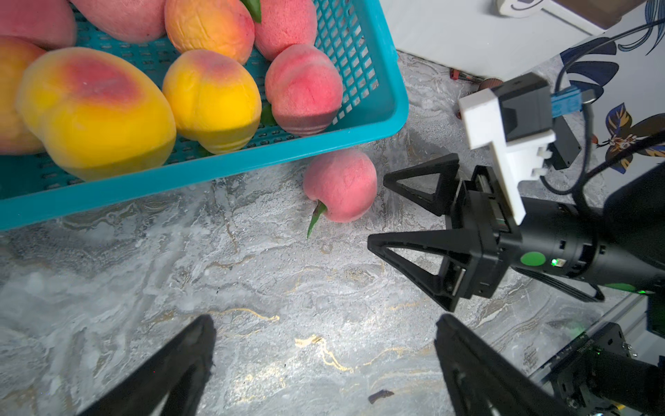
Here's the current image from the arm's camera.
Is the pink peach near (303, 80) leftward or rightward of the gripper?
left

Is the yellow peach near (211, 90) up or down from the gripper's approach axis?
up

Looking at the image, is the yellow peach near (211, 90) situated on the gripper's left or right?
left

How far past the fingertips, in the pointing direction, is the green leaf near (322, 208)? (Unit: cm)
14.8 cm

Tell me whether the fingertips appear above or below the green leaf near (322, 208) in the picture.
below

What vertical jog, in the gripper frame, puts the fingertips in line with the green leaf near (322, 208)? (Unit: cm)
down: 3.1 cm

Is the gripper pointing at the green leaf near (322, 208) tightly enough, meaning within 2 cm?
no

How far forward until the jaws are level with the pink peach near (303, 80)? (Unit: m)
0.167 m

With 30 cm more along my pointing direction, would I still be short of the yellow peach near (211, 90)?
no

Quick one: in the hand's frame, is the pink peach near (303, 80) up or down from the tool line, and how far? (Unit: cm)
up: 8.1 cm

